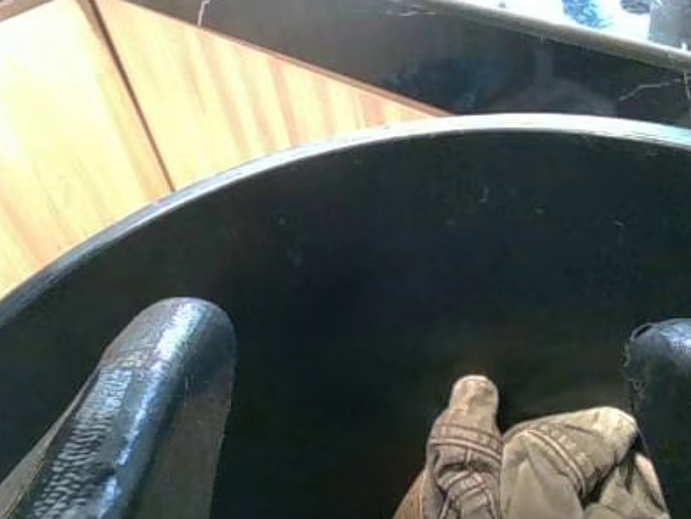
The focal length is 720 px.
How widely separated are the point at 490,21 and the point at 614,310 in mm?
291

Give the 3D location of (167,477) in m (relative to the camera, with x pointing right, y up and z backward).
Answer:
(-0.017, -0.021, -0.069)

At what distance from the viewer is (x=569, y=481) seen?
28.9 centimetres

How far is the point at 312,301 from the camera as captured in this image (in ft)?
0.97

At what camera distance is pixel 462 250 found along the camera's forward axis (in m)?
0.29

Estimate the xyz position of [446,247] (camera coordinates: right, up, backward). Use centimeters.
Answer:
(4.1, 0.5, -28.5)

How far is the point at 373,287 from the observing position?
299 mm

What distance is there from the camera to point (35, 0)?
1.02m

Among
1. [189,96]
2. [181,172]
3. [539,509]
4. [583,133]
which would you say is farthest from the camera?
[181,172]

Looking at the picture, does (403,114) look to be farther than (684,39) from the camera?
Yes

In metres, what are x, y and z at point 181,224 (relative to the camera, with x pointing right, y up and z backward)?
(-0.058, 0.012, -0.253)

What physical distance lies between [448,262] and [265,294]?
0.247 ft

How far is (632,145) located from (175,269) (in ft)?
0.54

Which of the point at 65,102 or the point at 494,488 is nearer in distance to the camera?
the point at 494,488

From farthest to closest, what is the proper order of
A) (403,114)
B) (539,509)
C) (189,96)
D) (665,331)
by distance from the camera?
(189,96) > (403,114) > (539,509) > (665,331)

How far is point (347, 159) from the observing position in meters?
0.26

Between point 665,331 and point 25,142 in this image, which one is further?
point 25,142

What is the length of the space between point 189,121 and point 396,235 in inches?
32.45

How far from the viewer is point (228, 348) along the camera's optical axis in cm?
10.0

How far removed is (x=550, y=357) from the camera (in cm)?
30.8

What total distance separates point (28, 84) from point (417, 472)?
3.043ft

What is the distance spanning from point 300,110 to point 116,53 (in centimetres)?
43.5

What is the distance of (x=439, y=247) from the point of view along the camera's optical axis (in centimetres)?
28.6
